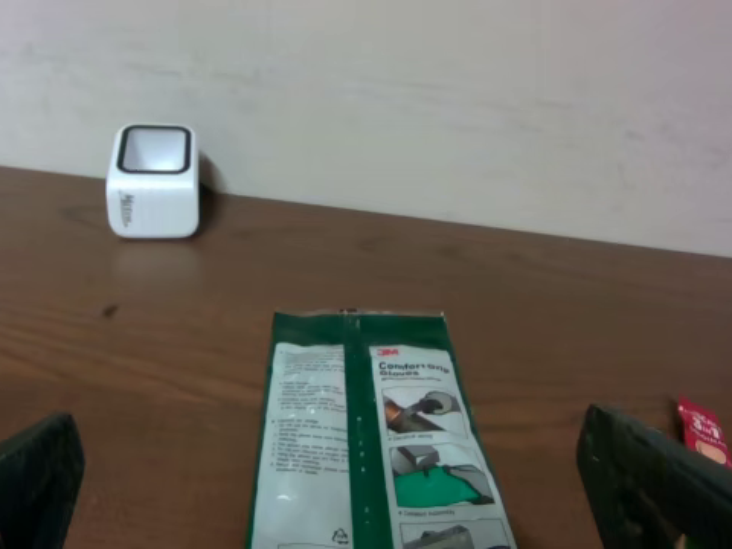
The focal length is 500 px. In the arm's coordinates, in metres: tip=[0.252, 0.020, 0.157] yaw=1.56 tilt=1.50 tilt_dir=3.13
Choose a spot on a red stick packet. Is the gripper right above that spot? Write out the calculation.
Red stick packet: at (702, 429)
Where the gripper would land: below the picture
Gap right in the picture ≈ 0.267 m
Gap up in the picture ≈ 0.176 m
Picture right, in the arm's axes = (cos(yaw), sin(yaw)) = (cos(1.56), sin(1.56)) = (0.011, 1.000)
Picture up, in the arm's axes = (-sin(yaw), cos(yaw)) = (-1.000, 0.011)
Move = gap right * picture right + gap up * picture up = 0.267 * (0.011, 1.000) + 0.176 * (-1.000, 0.011) = (-0.173, 0.269) m
Goal = tip + move = (0.252, 0.020) + (-0.173, 0.269) = (0.079, 0.289) m
Distance to move = sqrt((-0.173)^2 + 0.269^2) = 0.320 m
Lined up (within 0.02 m)? 0.320 >= 0.02, so no
